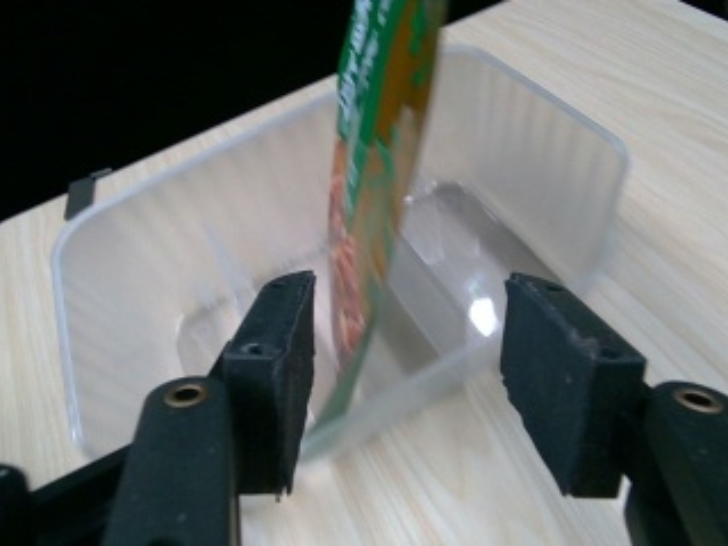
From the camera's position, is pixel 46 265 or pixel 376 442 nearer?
pixel 376 442

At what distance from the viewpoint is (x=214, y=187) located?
10.10 inches

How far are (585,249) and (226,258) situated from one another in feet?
0.643

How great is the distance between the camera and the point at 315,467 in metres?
0.237

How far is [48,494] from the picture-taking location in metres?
0.061

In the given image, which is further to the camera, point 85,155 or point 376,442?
point 85,155

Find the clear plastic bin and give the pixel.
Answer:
[572, 180]

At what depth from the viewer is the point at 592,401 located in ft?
0.237

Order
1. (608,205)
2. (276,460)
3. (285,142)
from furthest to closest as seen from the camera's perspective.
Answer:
(285,142), (608,205), (276,460)

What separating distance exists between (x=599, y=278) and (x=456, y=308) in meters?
0.079

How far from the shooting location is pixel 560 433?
0.264 ft

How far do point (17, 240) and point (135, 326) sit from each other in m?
0.190

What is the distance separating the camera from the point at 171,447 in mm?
58

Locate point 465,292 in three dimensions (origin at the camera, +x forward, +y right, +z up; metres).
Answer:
(0.281, 0.057, -0.011)

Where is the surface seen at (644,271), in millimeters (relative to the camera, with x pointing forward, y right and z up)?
(268, 153, 1)

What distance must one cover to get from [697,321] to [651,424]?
22.1 centimetres

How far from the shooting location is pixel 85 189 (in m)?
0.402

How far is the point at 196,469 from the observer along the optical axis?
0.179 ft
